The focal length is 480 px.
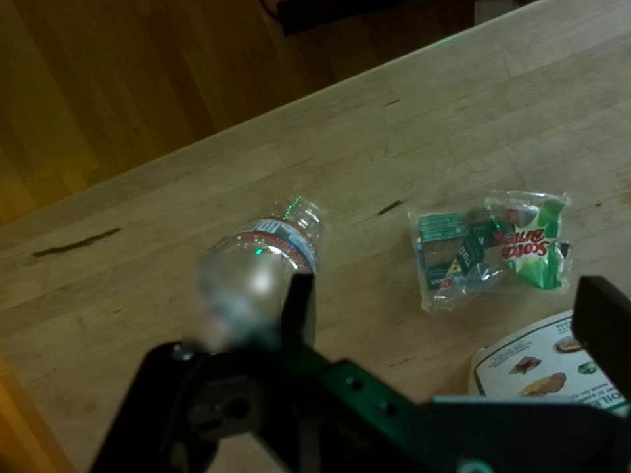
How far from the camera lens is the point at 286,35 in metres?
1.177

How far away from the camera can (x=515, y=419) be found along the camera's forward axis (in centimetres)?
8.8

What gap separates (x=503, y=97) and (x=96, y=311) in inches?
15.06

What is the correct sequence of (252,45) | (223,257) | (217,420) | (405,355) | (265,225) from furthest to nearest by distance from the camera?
(252,45) → (405,355) → (265,225) → (223,257) → (217,420)

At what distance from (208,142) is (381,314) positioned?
0.657ft

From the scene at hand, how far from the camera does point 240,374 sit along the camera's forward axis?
11.3 cm

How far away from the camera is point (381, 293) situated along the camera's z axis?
405mm

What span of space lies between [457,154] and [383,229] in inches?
3.28

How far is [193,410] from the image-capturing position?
96 mm

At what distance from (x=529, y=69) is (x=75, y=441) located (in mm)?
516

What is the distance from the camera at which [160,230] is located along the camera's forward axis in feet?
1.351

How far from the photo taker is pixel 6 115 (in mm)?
1348

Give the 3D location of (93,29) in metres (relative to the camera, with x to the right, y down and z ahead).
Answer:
(-0.552, -0.520, 1.257)

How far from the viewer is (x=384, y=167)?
0.379m

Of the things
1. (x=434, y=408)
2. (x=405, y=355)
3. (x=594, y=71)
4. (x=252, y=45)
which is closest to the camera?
(x=434, y=408)

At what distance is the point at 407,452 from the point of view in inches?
2.80

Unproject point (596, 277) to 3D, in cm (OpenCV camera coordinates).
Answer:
(8.8, 1.3, 14.5)

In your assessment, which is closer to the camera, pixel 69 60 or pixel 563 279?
pixel 563 279

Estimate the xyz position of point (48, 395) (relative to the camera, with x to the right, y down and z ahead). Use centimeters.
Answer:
(-24.5, 14.7, 46.5)

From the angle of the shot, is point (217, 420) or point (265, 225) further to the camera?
point (265, 225)

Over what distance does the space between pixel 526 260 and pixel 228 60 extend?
41.67 inches

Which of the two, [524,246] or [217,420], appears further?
[524,246]

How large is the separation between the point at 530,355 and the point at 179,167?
1.009ft
